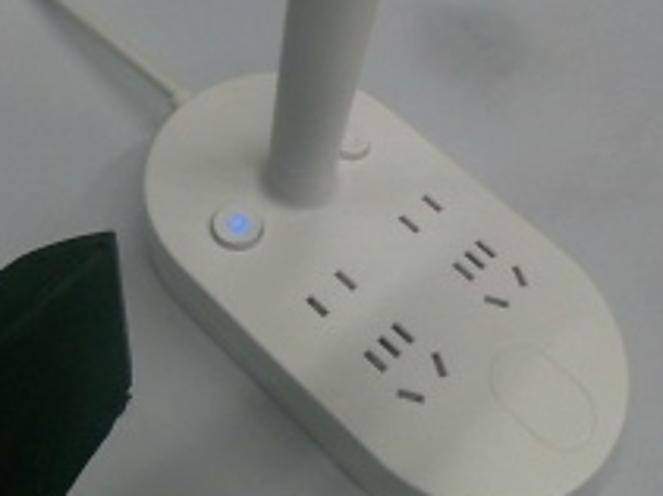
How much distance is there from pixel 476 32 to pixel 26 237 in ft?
0.724

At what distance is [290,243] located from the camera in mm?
217

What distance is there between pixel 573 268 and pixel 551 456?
66mm

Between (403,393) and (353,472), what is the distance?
1.17 inches

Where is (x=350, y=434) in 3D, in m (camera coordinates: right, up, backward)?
(0.006, -0.051, -0.191)

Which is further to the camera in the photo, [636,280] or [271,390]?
[636,280]

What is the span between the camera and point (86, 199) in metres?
0.248

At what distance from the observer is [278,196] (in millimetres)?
223

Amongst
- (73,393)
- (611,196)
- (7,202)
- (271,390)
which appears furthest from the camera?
(611,196)

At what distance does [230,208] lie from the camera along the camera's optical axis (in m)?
0.218

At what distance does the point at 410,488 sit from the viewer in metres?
0.186

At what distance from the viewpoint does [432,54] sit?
31.3 cm

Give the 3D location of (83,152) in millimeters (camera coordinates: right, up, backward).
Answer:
(-92, 36, -258)

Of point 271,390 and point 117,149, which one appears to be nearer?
point 271,390

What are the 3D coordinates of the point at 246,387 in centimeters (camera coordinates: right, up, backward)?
(-2.7, -4.5, -22.3)

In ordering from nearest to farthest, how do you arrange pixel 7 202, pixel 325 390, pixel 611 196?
pixel 325 390, pixel 7 202, pixel 611 196

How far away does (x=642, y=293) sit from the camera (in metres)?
0.263

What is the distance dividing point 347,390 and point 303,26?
0.329ft

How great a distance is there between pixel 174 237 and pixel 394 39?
160 mm

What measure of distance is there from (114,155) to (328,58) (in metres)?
0.122

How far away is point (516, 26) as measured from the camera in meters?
0.334

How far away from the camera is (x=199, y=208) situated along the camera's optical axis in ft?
0.719
